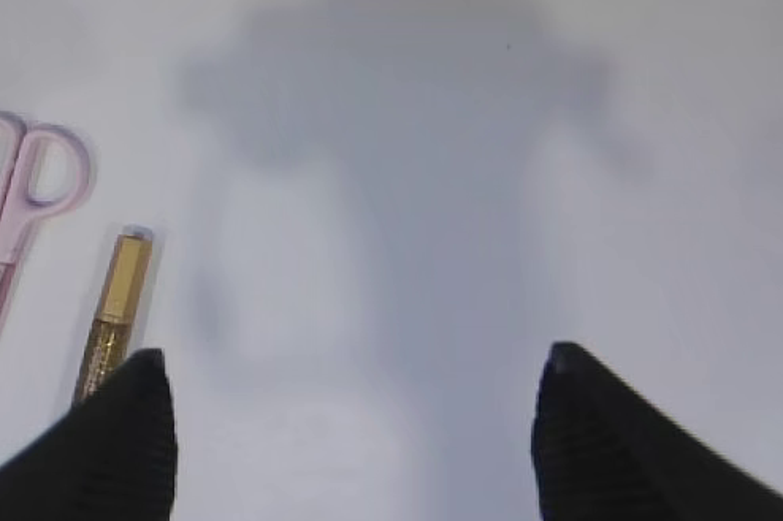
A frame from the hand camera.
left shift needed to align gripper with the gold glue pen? Yes
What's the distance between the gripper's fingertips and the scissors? 0.224 m
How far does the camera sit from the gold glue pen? 0.293 m
